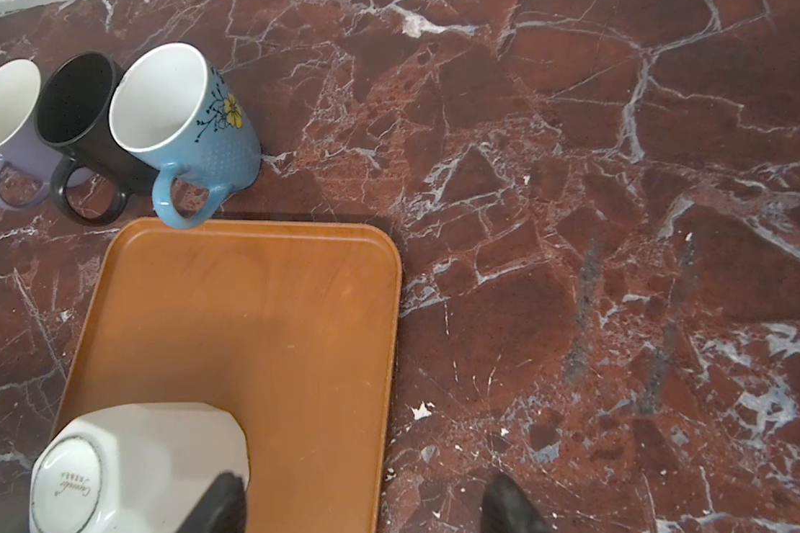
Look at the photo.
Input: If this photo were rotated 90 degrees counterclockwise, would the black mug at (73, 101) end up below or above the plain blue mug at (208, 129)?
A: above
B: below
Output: B
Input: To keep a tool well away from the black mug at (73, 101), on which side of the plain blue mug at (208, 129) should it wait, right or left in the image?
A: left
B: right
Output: B
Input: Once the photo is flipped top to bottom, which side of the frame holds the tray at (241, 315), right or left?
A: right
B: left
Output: B
